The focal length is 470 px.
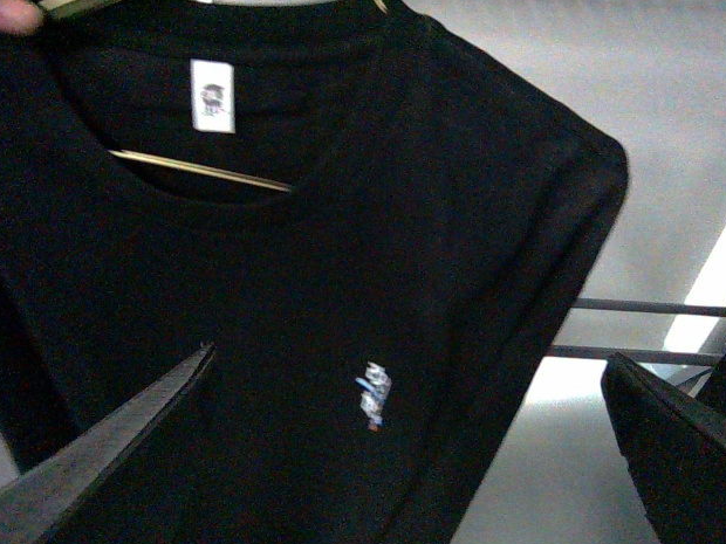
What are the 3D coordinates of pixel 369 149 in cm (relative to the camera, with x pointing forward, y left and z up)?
(21.8, -0.3, 5.7)

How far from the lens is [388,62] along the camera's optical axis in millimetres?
212

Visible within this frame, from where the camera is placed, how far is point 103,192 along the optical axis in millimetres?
225

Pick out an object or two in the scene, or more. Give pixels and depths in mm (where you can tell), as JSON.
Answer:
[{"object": "small chest logo", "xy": [372, 394], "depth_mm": 282}, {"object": "slim coat hanger", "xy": [204, 170]}]

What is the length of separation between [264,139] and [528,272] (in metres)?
0.145

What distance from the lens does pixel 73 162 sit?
220 mm

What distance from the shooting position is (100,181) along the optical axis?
0.732 ft

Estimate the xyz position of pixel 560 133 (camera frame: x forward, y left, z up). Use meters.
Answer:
(0.217, -0.092, 0.065)

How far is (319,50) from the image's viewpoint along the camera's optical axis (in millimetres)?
211

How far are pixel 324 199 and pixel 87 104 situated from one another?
119mm

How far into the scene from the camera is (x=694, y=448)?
0.248 ft

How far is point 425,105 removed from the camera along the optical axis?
0.214 meters

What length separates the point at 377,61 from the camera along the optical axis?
0.698 feet

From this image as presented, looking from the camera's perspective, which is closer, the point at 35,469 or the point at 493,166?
the point at 35,469

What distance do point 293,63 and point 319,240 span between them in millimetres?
82

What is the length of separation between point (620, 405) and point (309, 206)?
16.5 centimetres

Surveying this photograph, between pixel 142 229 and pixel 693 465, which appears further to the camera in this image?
pixel 142 229
